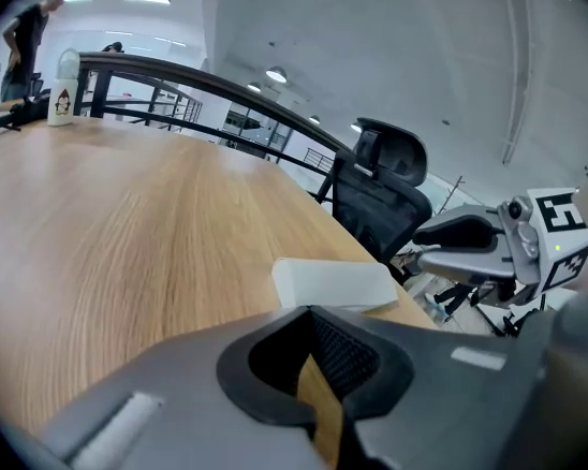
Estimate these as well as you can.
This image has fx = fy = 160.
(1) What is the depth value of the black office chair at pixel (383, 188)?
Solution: Approximately 19.1 inches.
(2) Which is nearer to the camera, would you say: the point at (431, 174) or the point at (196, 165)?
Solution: The point at (196, 165).
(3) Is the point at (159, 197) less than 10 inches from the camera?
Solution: Yep.
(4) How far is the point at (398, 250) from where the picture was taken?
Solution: Approximately 20.4 inches.
